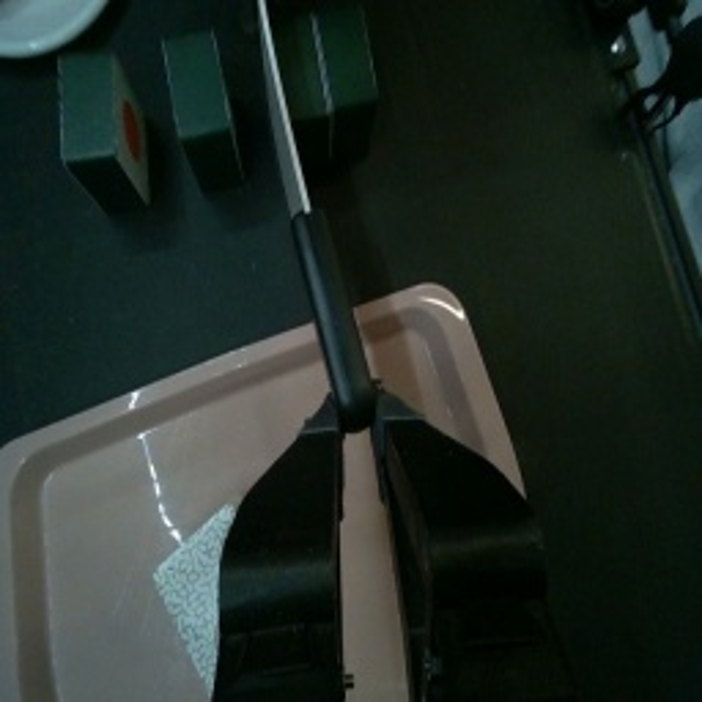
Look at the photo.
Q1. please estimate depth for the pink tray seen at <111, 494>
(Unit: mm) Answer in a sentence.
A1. That's 205 mm.

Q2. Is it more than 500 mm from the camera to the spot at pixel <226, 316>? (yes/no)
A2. No.

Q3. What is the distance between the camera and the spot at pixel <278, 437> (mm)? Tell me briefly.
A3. Maybe 215 mm.

